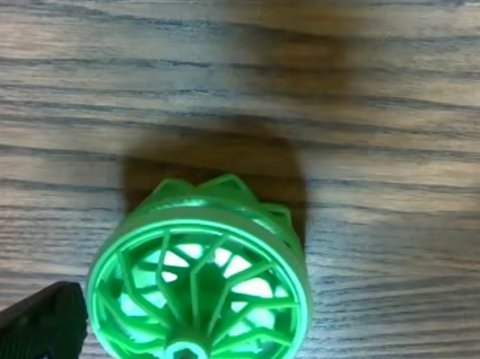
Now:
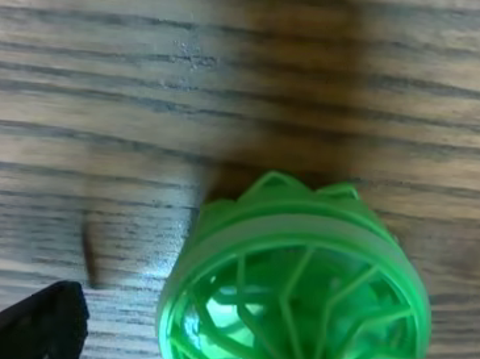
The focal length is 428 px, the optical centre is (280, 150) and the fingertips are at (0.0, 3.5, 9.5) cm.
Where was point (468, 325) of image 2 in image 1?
[459, 303]
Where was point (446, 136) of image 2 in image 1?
[425, 142]
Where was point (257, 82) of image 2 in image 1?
[263, 107]
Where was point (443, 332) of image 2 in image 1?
[436, 310]
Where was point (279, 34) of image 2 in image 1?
[278, 67]
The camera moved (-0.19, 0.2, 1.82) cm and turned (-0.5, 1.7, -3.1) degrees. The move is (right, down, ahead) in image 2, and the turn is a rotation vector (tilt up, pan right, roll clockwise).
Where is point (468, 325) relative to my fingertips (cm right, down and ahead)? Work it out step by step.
Same point in image 1: (459, 303)
Lens distortion: small
Without the rotation = (459, 303) rotated by (0.5, -1.7, 3.1) degrees = (435, 306)
Disparity in x = 435 − 468 = -33 px
Pixels from centre = 435 − 280 = 155 px
Depth = (focal length × move right − pixels from centre × move ahead) / disparity = (428 × (-0.19) − 155 × 1.82) / (-33) = (-81.32 − 282.1) / (-33) = -363.42 / (-33) = 11.0 cm
Right of the camera = (x − centre x) × depth / focal length = (468 − 280) × 11.0 / 428 = 4.8 cm
Down from the camera = (y − centre y) × depth / focal length = (325 − 150) × 11.0 / 428 = 4.5 cm
Offset = (right, down, depth) − fingertips = (4.8, 4.5, 11.0) − (0.0, 3.5, 9.5) = (4.8, 1.0, 1.5) cm
Would the fingertips close on that exact spot? maybe
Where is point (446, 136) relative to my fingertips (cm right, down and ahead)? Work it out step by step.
Same point in image 1: (425, 142)
Lens distortion: small
Without the rotation = (425, 142) rotated by (0.5, -1.7, 3.1) degrees = (411, 146)
Disparity in x = 411 − 446 = -35 px
Pixels from centre = 411 − 280 = 131 px
Depth = (focal length × move right − pixels from centre × move ahead) / disparity = (428 × (-0.19) − 131 × 1.82) / (-35) = (-81.32 − 238.42) / (-35) = -319.74 / (-35) = 9.1 cm
Right of the camera = (x − centre x) × depth / focal length = (446 − 280) × 9.1 / 428 = 3.5 cm
Down from the camera = (y − centre y) × depth / focal length = (136 − 150) × 9.1 / 428 = -0.3 cm
Offset = (right, down, depth) − fingertips = (3.5, -0.3, 9.1) − (0.0, 3.5, 9.5) = (3.5, -3.8, -0.4) cm
Would the fingertips close on that exact spot? no
